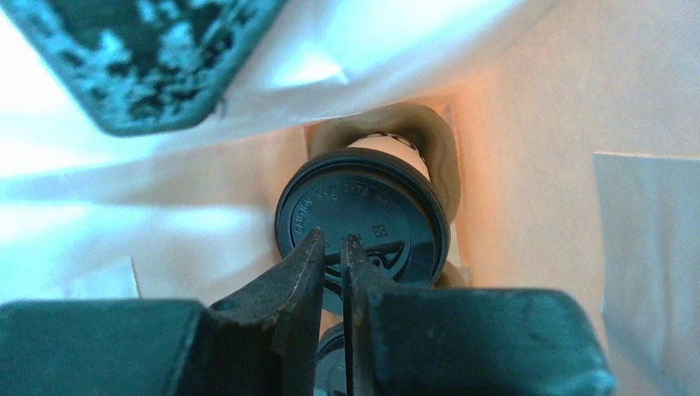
Q1. Looking at this photo, would you say pixel (112, 234) is nearer to the camera than pixel (295, 286)?
A1. no

Q2. Looking at this photo, would you say pixel (415, 194) is nearer to the camera than pixel (151, 293)?
A2. yes

Q3. Looking at this photo, would you say pixel (320, 183) is nearer to the camera than pixel (418, 353)?
A3. no

Q4. I'd like the distance from the camera to pixel (371, 198).
A4. 168 mm

